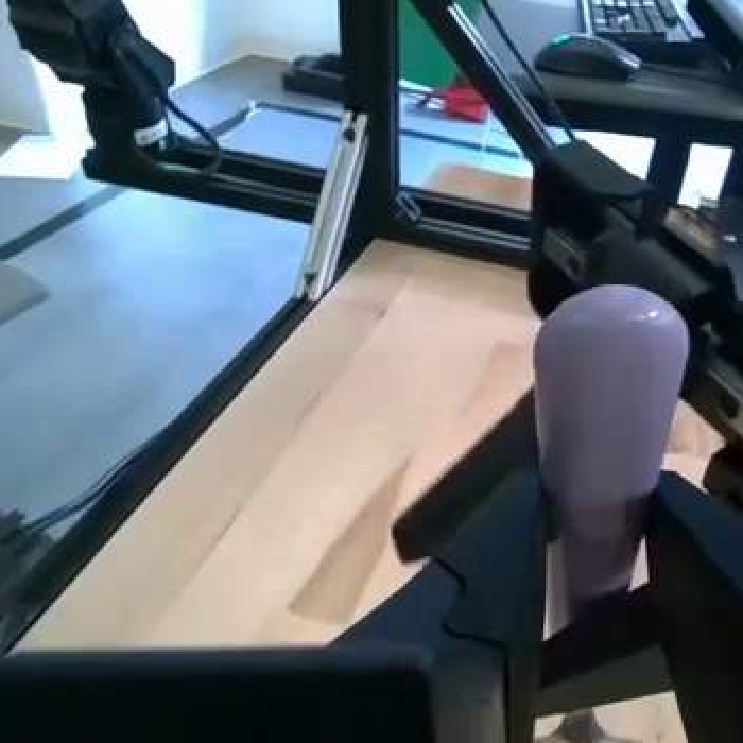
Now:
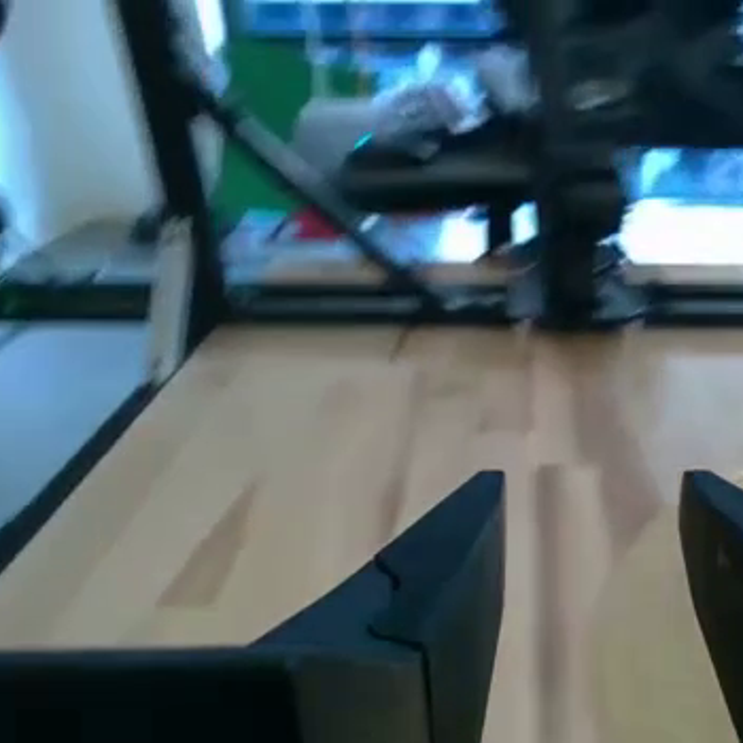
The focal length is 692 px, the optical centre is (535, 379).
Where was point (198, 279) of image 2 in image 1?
[363, 181]
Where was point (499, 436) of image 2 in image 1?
[693, 461]
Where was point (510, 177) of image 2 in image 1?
[721, 110]
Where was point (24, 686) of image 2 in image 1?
on the gripper
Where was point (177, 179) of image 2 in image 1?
[365, 63]
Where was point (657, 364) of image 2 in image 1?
out of view
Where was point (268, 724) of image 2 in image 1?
on the gripper
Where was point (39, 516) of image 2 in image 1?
[169, 453]
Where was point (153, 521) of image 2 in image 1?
[290, 489]
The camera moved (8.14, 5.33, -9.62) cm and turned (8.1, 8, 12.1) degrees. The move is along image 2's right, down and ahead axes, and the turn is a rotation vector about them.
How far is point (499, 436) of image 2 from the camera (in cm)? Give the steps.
Same point in image 1: (693, 461)
Lens distortion: small
Corrected for the turn = (693, 461) rotated by (-8.1, -8, -12.1) degrees = (621, 534)
Parallax in x = 621 - 499 = 122 px
Pixels from centre = 621 - 535 = 86 px
Depth = (focal length × move right - pixels from centre × move ahead) / parallax = (692 × 8.14 - 86 × (-9.62)) / 122 = (5632.88 - (-827.32)) / 122 = 6460.2 / 122 = 53.0 cm
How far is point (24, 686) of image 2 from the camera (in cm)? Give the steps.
Same point in image 1: it moves with the camera, so can't triangulate
Depth ≈ 3.5 cm
